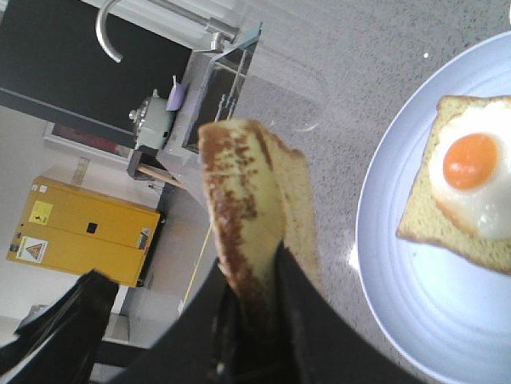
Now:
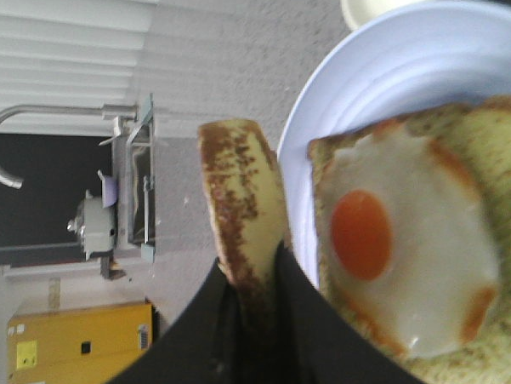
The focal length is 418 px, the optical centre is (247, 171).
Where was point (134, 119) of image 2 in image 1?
[231, 41]
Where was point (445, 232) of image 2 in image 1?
out of view
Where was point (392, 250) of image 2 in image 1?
[486, 176]
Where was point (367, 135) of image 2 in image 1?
[499, 101]
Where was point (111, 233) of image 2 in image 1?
[164, 135]
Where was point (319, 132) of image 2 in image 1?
[453, 91]
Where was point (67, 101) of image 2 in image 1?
[172, 1]
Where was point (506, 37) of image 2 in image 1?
out of view
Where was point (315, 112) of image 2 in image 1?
[455, 78]
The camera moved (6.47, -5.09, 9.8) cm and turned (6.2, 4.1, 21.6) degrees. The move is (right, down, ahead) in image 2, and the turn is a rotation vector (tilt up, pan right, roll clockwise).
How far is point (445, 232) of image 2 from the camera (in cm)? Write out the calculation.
Same point in image 1: out of view, so can't triangulate
Estimated depth ≈ 14.8 cm
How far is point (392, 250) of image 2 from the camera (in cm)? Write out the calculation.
Same point in image 1: (486, 176)
Lens distortion: small
Corrected for the turn = (486, 176) rotated by (-6.2, -4.1, -21.6) degrees = (442, 140)
Parallax in y = 140 − 250 = -110 px
Pixels from centre = 140 − 171 = -31 px
Depth = (focal length × move down − pixels from centre × move ahead) / parallax = (418 × (-5.09) − (-31) × 9.8) / (-110) = (-2127.62 − (-303.8)) / (-110) = -1823.82 / (-110) = 16.6 cm
